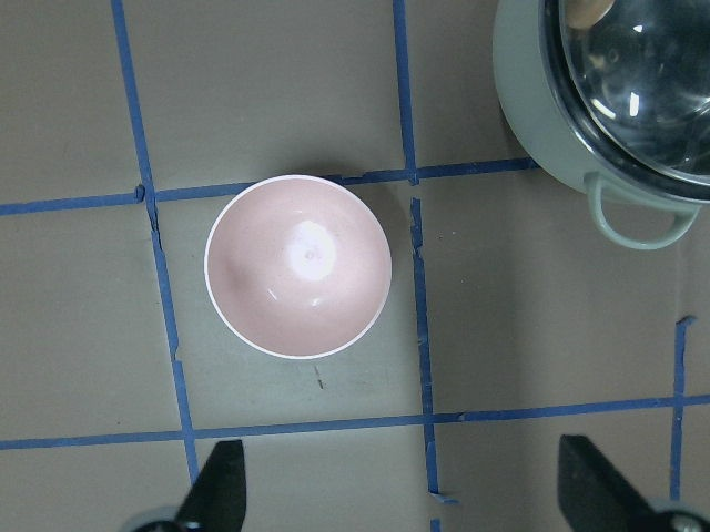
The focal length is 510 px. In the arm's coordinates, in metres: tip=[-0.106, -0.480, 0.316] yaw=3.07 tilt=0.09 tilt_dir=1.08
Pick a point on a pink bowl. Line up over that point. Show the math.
Pink bowl: at (300, 261)
Spot straight below the gripper: (385, 281)
Gap right in the picture ~ -0.077 m
Gap up in the picture ~ 0.006 m
Picture right, in the arm's axes = (cos(yaw), sin(yaw)) = (cos(3.07), sin(3.07)) = (-0.997, 0.072)
Picture up, in the arm's axes = (-sin(yaw), cos(yaw)) = (-0.072, -0.997)
Move = gap right * picture right + gap up * picture up = -0.077 * (-0.997, 0.072) + 0.006 * (-0.072, -0.997) = (0.076, -0.012) m
Target = tip + move = (-0.106, -0.480) + (0.076, -0.012) = (-0.030, -0.492) m
Distance to move = sqrt(0.076**2 + (-0.012)**2) = 0.077 m
Lined up to begin with (within 0.02 m)? 0.077 >= 0.02, so no
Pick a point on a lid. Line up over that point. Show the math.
Lid: at (637, 55)
Spot straight below the gripper: (385, 281)
Gap right in the picture ~ 0.192 m
Gap up in the picture ~ 0.171 m
Picture right, in the arm's axes = (cos(yaw), sin(yaw)) = (cos(3.07), sin(3.07)) = (-0.997, 0.072)
Picture up, in the arm's axes = (-sin(yaw), cos(yaw)) = (-0.072, -0.997)
Move = gap right * picture right + gap up * picture up = 0.192 * (-0.997, 0.072) + 0.171 * (-0.072, -0.997) = (-0.204, -0.157) m
Target = tip + move = (-0.106, -0.480) + (-0.204, -0.157) = (-0.310, -0.637) m
Distance to move = sqrt((-0.204)**2 + (-0.157)**2) = 0.257 m
Lined up to begin with (within 0.02 m)? 0.257 >= 0.02, so no
